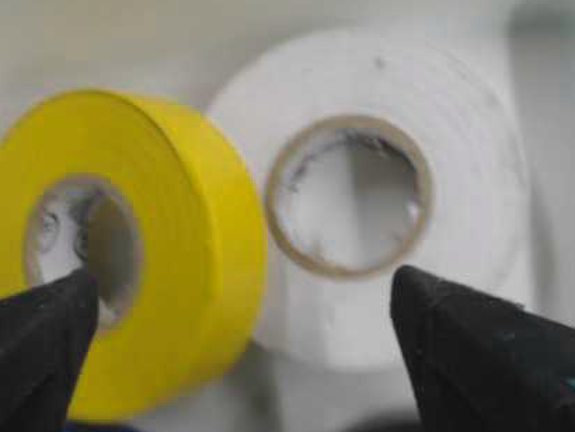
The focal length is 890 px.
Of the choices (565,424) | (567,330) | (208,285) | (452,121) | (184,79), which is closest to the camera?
(565,424)

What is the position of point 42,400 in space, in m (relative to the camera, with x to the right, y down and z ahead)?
(-0.039, 0.029, 0.138)

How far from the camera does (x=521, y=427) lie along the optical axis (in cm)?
10.9

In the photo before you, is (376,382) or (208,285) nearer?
(208,285)

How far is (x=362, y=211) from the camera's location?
208 millimetres

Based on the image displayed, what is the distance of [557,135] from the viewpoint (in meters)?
0.211

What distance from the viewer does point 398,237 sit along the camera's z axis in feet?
0.670

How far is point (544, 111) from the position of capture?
0.212 meters

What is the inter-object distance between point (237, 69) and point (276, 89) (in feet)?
0.086

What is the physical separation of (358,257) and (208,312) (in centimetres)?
4.5

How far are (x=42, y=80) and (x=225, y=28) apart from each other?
0.051 m

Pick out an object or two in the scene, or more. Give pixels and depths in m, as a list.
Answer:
- yellow tape [180, 248]: 0.178 m
- white roll [464, 213]: 0.192 m

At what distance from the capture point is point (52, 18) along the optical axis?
0.671 ft

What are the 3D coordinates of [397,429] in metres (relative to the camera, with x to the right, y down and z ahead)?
(0.023, 0.045, 0.189)

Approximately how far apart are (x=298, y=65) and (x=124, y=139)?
44mm

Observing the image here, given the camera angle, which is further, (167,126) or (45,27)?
(45,27)

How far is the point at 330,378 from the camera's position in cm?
21.2

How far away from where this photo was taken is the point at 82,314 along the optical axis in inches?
6.21
